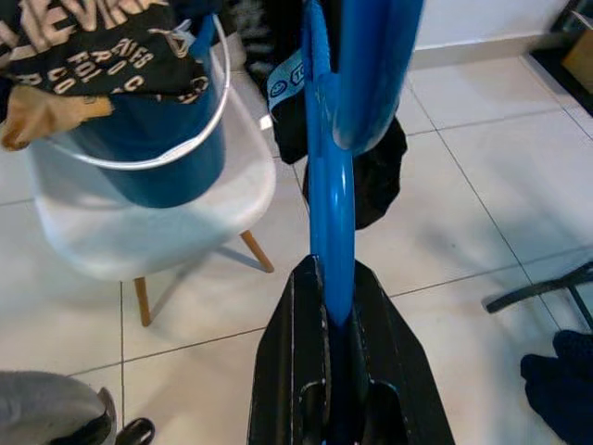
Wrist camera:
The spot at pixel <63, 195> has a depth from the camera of 66.2 cm.
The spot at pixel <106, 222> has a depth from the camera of 64.6 cm.
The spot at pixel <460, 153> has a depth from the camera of 118.1 cm.
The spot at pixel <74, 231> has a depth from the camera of 62.9 cm.
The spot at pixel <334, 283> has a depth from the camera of 7.8 cm.
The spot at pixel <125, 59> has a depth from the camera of 42.1 cm.
